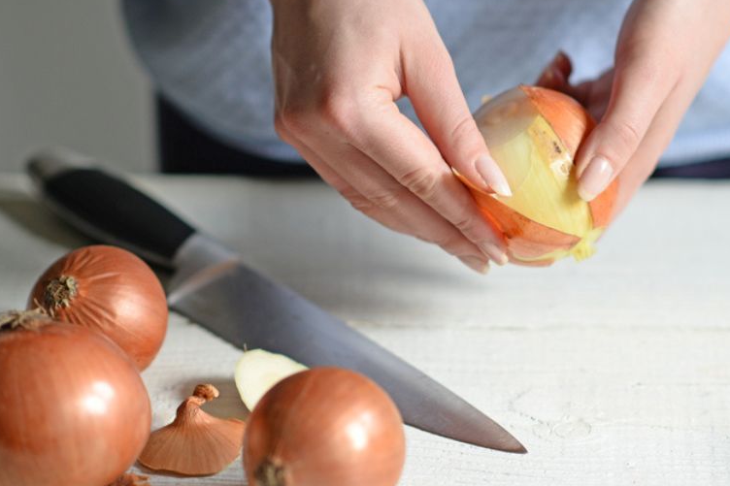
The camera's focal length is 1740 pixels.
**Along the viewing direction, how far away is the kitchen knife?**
0.816 m

